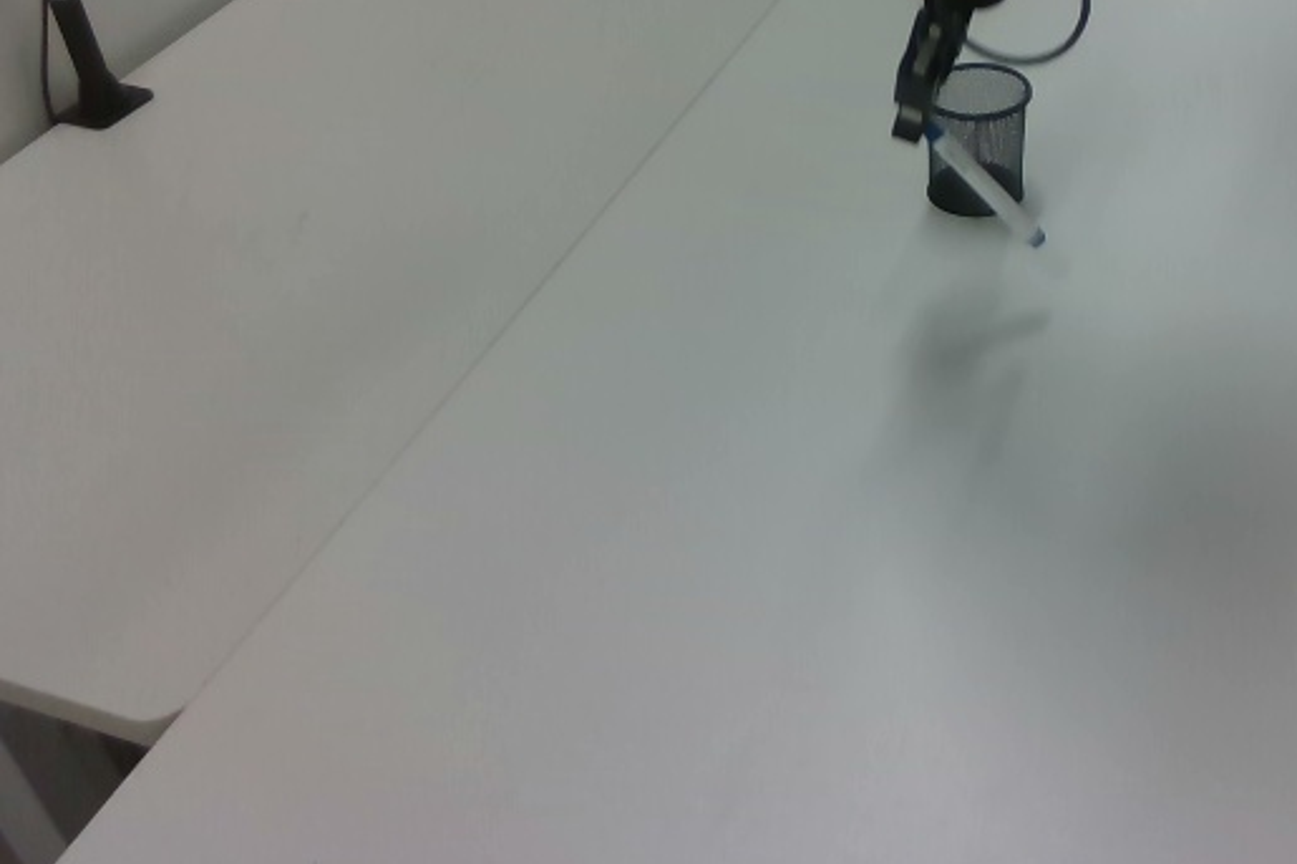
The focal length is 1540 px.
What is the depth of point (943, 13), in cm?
100.8
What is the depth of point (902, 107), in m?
1.08
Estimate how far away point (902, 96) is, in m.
1.06
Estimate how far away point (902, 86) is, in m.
1.04
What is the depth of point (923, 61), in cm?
101.0
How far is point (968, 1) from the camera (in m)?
1.00
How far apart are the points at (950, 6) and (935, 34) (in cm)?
2.3
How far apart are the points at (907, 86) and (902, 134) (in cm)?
6.9
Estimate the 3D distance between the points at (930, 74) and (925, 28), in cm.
3.2
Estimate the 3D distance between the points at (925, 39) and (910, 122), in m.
0.09
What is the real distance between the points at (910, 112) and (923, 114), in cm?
1.0
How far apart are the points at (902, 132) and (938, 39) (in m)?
0.09
